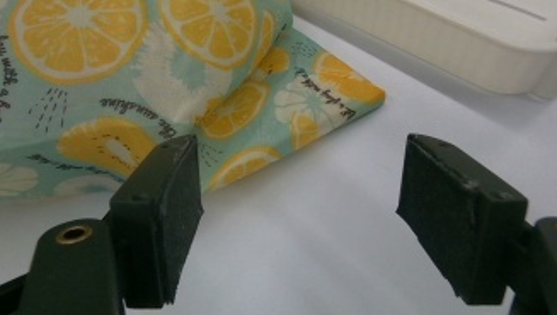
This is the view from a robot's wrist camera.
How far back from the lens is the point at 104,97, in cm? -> 14.5 centimeters.
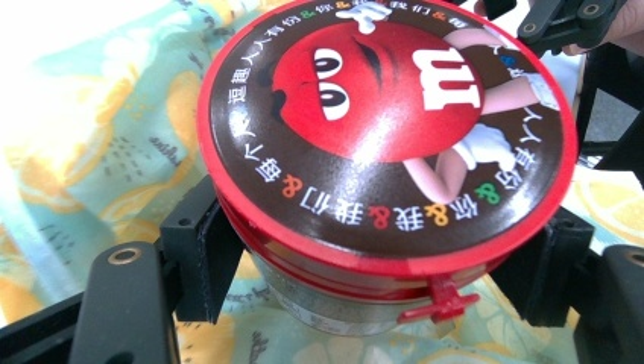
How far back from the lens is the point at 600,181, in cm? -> 14.4 centimeters.
